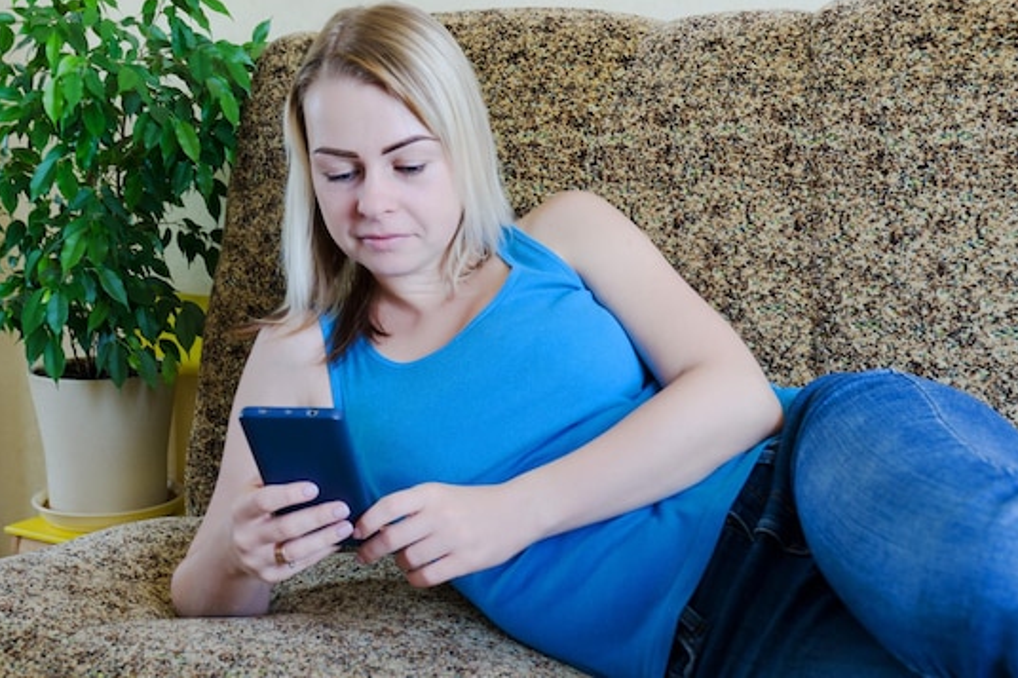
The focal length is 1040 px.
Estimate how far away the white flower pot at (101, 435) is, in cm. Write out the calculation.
Opposite edges: (30, 396), (174, 396)
True span: about 24.1 cm
Span in pixels = 174 - 30 = 144 px
Distance from the camera = focal length * true span / span in pixels = 1040 * 24.1 / 144 = 174.1 cm
